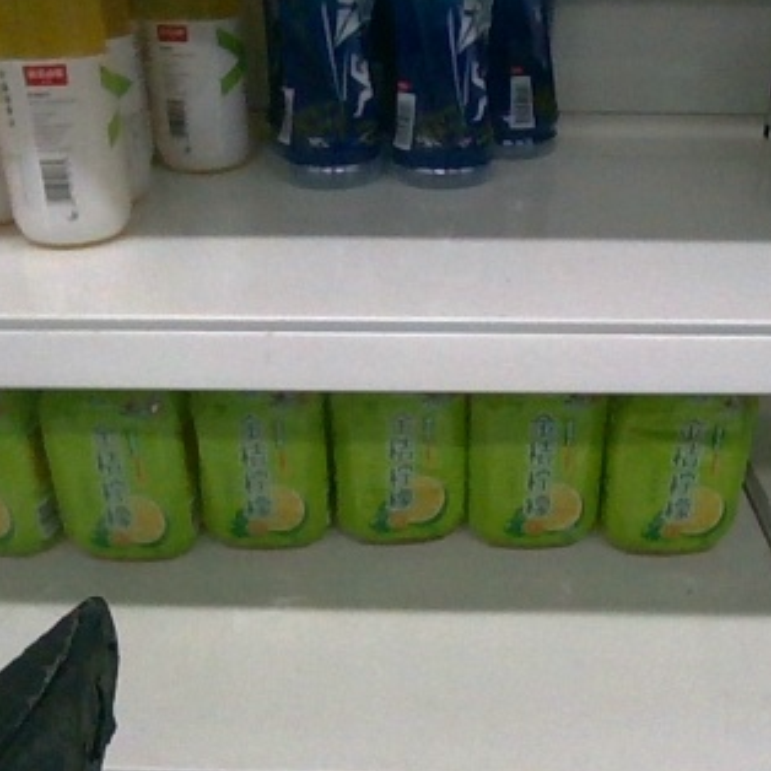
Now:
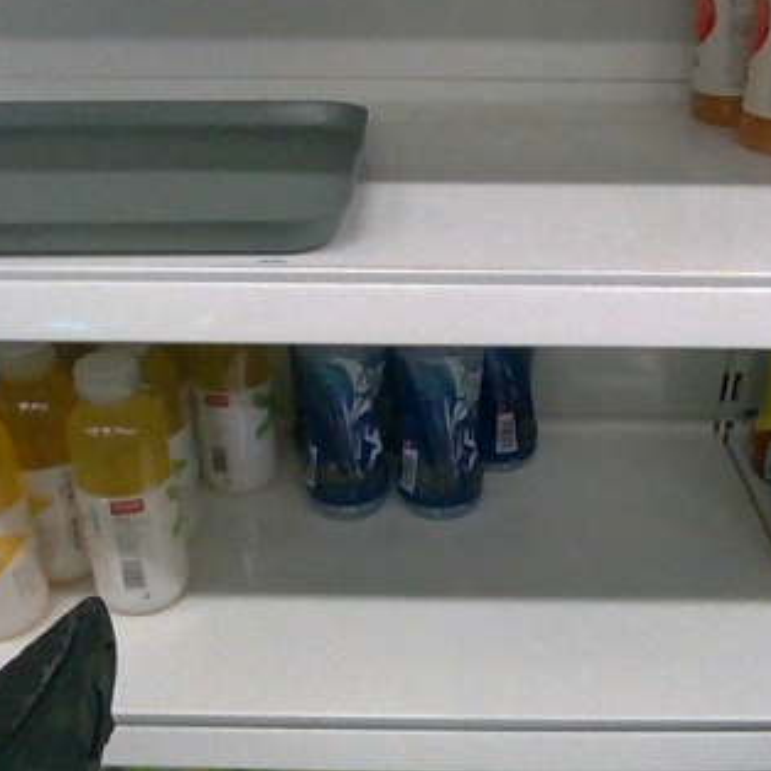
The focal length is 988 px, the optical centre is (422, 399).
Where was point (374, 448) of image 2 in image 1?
[363, 90]
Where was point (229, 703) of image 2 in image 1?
[173, 312]
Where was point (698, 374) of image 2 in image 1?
[747, 57]
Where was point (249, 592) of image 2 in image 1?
[206, 234]
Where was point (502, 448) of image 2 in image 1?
[516, 122]
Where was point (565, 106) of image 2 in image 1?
out of view
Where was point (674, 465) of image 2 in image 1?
[720, 155]
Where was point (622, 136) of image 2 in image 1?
out of view
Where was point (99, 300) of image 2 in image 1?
out of view
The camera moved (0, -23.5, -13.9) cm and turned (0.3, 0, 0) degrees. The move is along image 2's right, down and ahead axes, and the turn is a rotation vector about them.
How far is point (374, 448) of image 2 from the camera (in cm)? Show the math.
Match in image 1: (363, 90)
Lens distortion: small
Without the rotation = (363, 90) rotated by (-0.3, 0, 0) degrees = (363, 96)
Parallax in y = 96 - 448 = -352 px
Pixels from centre = 96 - 399 = -303 px
Depth = (focal length * move down - pixels from centre * move ahead) / parallax = (988 * (-23.5) - (-303) * (-13.9)) / (-352) = (-23218 - 4211.7) / (-352) = -27429.7 / (-352) = 77.9 cm
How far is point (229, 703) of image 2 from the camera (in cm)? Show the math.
Match in image 1: (173, 312)
Lens distortion: small
Without the rotation = (173, 312) rotated by (-0.3, 0, 0) degrees = (173, 317)
Parallax in y = 317 - 703 = -386 px
Pixels from centre = 317 - 399 = -82 px
Depth = (focal length * move down - pixels from centre * move ahead) / parallax = (988 * (-23.5) - (-82) * (-13.9)) / (-386) = (-23218 - 1139.8) / (-386) = -24357.8 / (-386) = 63.1 cm
